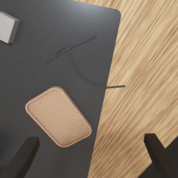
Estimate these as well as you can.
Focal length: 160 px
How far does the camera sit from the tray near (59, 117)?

16.2 inches

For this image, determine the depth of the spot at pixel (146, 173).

62.5 inches

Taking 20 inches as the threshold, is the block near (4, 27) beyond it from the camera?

No

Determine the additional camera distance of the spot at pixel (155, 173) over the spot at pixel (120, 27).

49.7 inches

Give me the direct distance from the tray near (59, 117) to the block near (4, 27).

9.2 inches

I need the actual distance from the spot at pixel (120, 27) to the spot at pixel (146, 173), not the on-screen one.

67.3 inches

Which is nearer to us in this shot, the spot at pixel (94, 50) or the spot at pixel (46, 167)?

The spot at pixel (94, 50)

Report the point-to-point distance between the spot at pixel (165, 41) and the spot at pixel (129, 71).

4.0 inches

